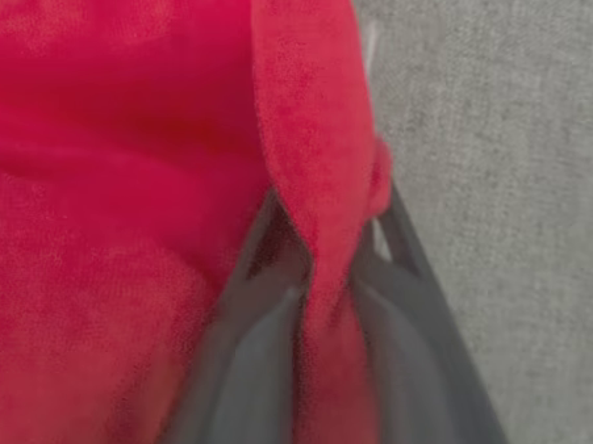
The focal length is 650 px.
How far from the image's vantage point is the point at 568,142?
0.123m

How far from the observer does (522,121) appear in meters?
0.121

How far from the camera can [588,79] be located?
0.123 metres

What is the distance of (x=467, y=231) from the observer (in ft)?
0.394

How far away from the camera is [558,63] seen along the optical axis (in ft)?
0.400

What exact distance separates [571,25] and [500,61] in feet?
0.059

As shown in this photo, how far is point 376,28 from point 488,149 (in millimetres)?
31

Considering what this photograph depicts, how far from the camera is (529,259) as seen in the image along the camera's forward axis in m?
0.123

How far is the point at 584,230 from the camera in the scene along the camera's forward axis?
125 mm

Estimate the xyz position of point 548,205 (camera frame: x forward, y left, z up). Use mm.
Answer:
(123, -49, 3)

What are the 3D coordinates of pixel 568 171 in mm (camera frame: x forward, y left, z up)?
(124, -53, 10)

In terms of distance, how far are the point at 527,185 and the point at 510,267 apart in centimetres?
1.6

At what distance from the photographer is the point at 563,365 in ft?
0.410

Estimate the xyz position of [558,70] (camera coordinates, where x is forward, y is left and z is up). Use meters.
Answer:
(0.122, -0.052, 0.030)

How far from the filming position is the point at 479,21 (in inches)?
4.68
